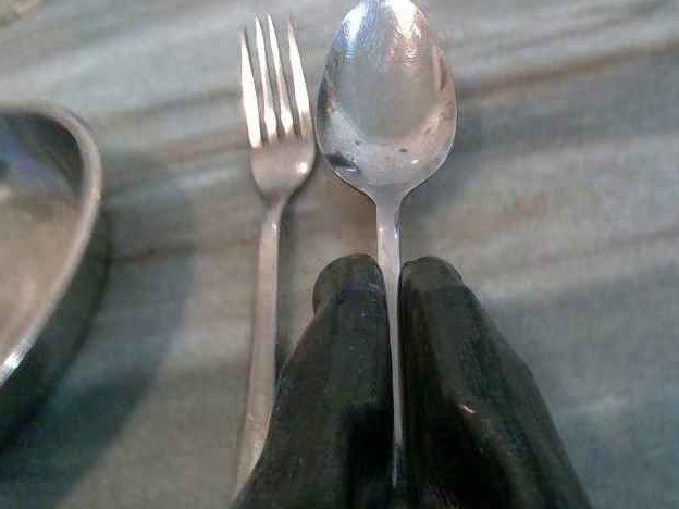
<question>Seen from the camera, which is farther off, the surface at 96,375 or the fork at 268,202?</question>
<answer>The fork at 268,202.</answer>
<question>In this picture, how far from the camera is the spoon at 387,94?</question>
<answer>11.8 cm.</answer>
<question>Is the surface at 317,392 or the surface at 206,29 the nearer one?</question>
<answer>The surface at 317,392.</answer>
<question>Say the depth of the surface at 208,135.</question>
<answer>15.2 cm.</answer>
<question>Tell me the distance from the camera to the surface at 187,433.</question>
<answer>9.3 cm.</answer>
<question>Tell me how far into the scene the surface at 232,344 sits, measured from the camera.</question>
<answer>10.3 cm.</answer>
<question>Please estimate how far the fork at 268,202 lies from the spoon at 387,94.</question>
<answer>4.5 cm.</answer>
